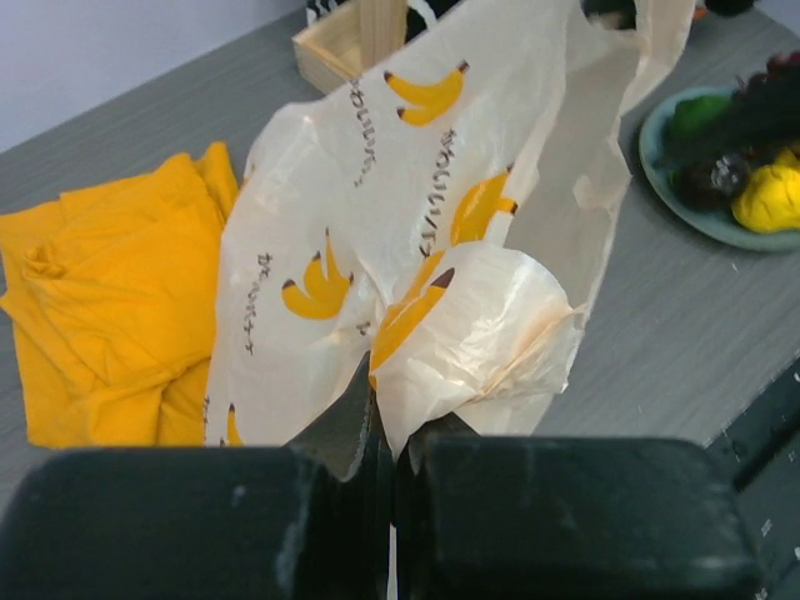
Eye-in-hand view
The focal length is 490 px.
Figure out the distance from the fingertips to the folded orange cloth at pixel (113,288). Use m. Format: JSON
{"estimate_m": 0.429}
